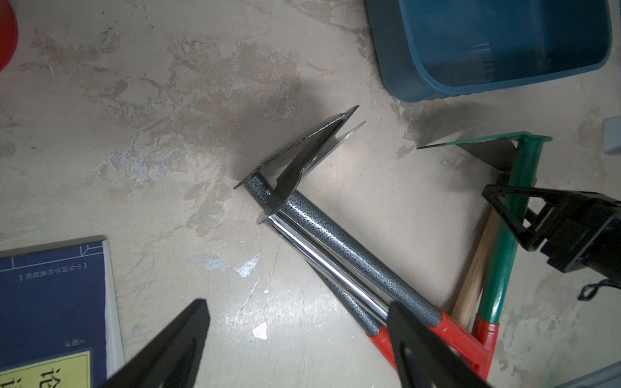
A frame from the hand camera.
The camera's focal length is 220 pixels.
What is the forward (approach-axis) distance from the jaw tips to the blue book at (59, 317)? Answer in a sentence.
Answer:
Measured along the approach axis, the fingertips are short of the blue book at (59, 317) by 5.7 cm.
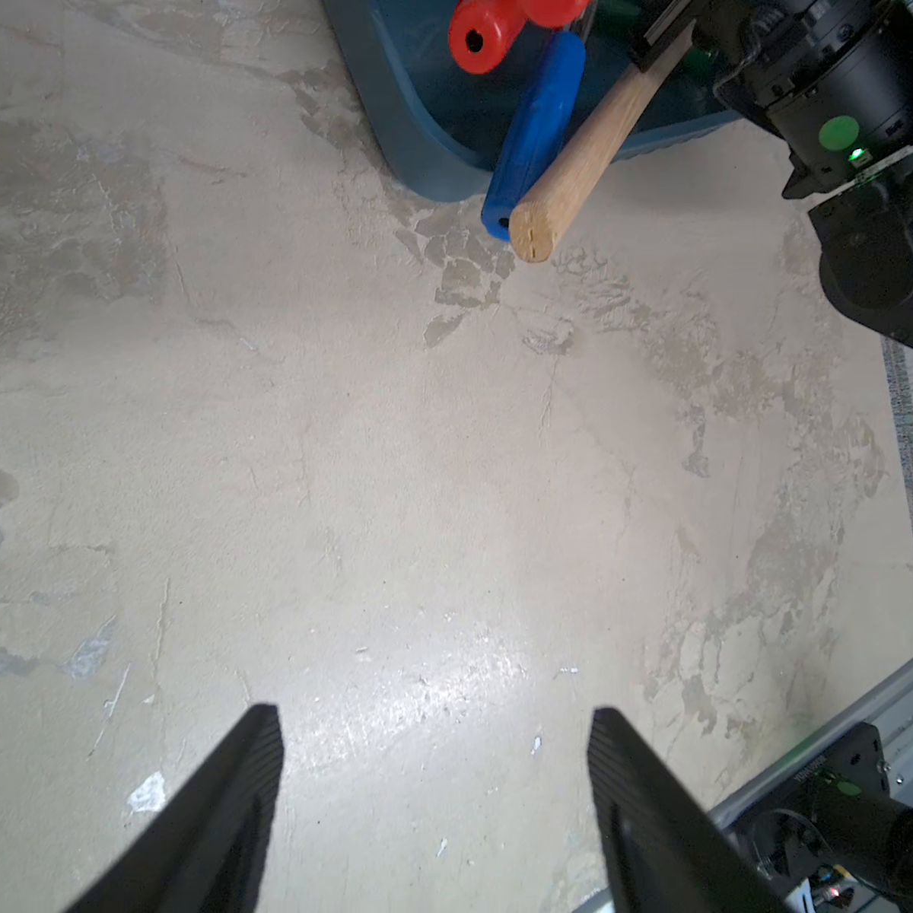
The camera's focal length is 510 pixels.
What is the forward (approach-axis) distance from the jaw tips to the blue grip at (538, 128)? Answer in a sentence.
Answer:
Measured along the approach axis, the fingertips are short of the blue grip at (538, 128) by 23.1 cm.
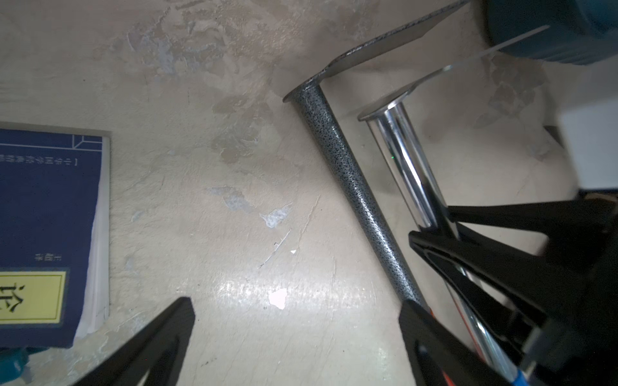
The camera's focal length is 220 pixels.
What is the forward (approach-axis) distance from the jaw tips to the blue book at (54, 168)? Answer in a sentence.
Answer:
Measured along the approach axis, the fingertips are short of the blue book at (54, 168) by 7.2 cm.
